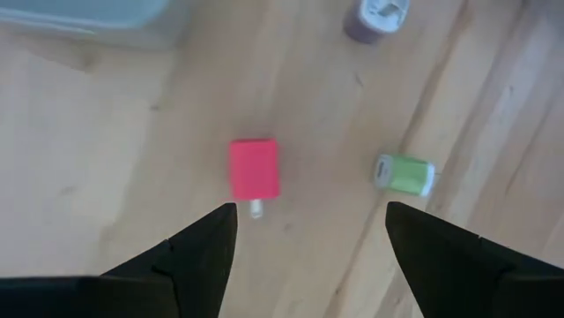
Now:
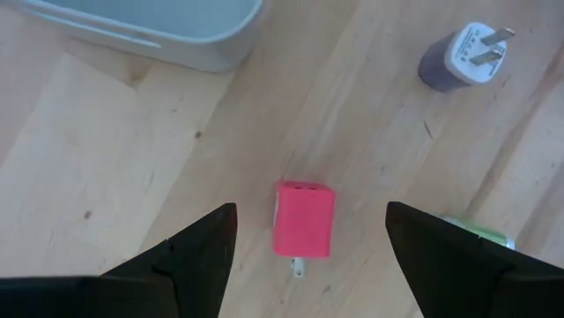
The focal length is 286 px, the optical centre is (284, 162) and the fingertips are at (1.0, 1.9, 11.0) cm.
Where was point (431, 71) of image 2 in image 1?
[352, 26]
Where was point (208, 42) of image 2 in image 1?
[133, 24]
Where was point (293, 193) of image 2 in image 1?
[242, 148]
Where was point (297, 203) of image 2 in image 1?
[248, 156]
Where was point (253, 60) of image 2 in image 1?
[192, 34]
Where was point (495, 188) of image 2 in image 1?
[423, 124]
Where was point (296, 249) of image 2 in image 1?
[251, 193]
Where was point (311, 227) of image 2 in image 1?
[259, 172]
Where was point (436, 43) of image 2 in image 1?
[355, 0]
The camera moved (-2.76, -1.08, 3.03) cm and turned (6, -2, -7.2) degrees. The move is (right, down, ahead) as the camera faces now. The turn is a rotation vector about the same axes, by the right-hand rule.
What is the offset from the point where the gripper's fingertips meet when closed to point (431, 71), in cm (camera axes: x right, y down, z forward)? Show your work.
Same point in image 1: (352, 26)
Lens distortion: small
With the camera's turn undone = (352, 26) rotated by (-6, 2, 7.2) degrees = (374, 70)
Shift in x = 374 − 431 = -57 px
Pixels from centre = 374 − 284 = 90 px
Depth = (focal length × move right − pixels from centre × move ahead) / shift = (286 × (-2.76) − 90 × 3.03) / (-57) = (-789.36 − 272.7) / (-57) = -1062.06 / (-57) = 18.6 cm
Right of the camera = (x − centre x) × depth / focal length = (431 − 284) × 18.6 / 286 = 9.6 cm
Down from the camera = (y − centre y) × depth / focal length = (71 − 162) × 18.6 / 286 = -5.9 cm
Offset = (right, down, depth) − fingertips = (9.6, -5.9, 18.6) − (1.0, 1.9, 11.0) = (8.6, -7.8, 7.6) cm
Between the fingers? no
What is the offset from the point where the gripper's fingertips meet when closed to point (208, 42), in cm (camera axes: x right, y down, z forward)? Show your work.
Same point in image 1: (133, 24)
Lens distortion: small
With the camera's turn undone = (133, 24) rotated by (-6, 2, 7.2) degrees = (167, 45)
Shift in x = 167 − 208 = -41 px
Pixels from centre = 167 − 284 = -117 px
Depth = (focal length × move right − pixels from centre × move ahead) / shift = (286 × (-2.76) − (-117) × 3.03) / (-41) = (-789.36 − (-354.51)) / (-41) = -434.85 / (-41) = 10.6 cm
Right of the camera = (x − centre x) × depth / focal length = (208 − 284) × 10.6 / 286 = -2.8 cm
Down from the camera = (y − centre y) × depth / focal length = (42 − 162) × 10.6 / 286 = -4.4 cm
Offset = (right, down, depth) − fingertips = (-2.8, -4.4, 10.6) − (1.0, 1.9, 11.0) = (-3.8, -6.3, -0.4) cm
Between the fingers? no
